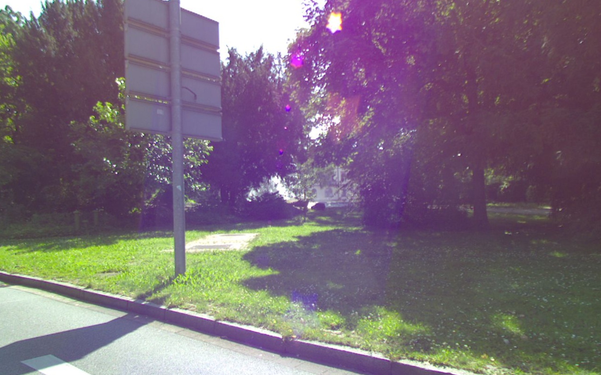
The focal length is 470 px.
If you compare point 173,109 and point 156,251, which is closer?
point 173,109

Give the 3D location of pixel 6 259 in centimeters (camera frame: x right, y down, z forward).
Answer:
(-728, 175, 1105)

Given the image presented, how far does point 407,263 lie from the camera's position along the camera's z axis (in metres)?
8.67

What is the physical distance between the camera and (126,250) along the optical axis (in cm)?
1190

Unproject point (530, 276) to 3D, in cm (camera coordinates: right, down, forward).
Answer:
(344, 131, 727)

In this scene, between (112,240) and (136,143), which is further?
(136,143)

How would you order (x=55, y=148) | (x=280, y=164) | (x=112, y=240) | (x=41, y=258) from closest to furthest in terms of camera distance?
(x=41, y=258), (x=112, y=240), (x=55, y=148), (x=280, y=164)

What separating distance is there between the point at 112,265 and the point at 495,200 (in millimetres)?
39269

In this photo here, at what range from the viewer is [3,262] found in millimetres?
10501

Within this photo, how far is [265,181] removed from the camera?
86.4ft

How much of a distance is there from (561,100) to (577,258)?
3.71 metres

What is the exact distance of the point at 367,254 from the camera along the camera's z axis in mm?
10319

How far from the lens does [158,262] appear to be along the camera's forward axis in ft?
31.4

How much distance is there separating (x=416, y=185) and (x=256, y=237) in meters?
5.52

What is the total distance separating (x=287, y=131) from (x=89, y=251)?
15.7m

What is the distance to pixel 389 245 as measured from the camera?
38.2ft

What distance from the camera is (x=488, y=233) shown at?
13.9m

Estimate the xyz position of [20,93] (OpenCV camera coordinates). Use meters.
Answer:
(-12.54, -4.12, 20.10)

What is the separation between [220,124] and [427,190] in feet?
34.3

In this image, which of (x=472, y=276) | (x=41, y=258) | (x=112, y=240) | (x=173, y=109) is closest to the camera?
(x=472, y=276)

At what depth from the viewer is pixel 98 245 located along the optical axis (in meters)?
13.1

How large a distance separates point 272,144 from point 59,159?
10723mm

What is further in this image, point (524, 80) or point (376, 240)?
point (376, 240)
